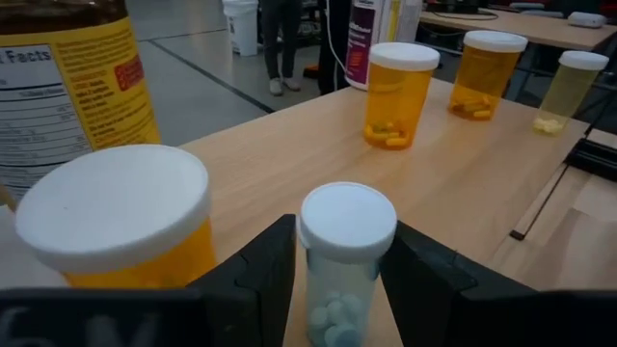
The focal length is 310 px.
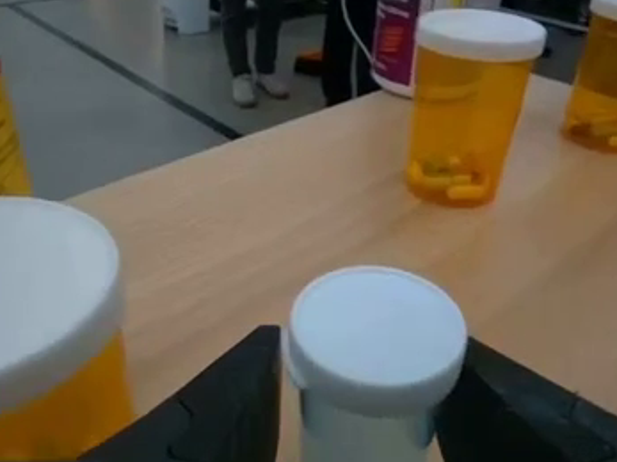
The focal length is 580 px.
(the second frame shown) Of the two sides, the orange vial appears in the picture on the right.
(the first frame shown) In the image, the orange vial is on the right.
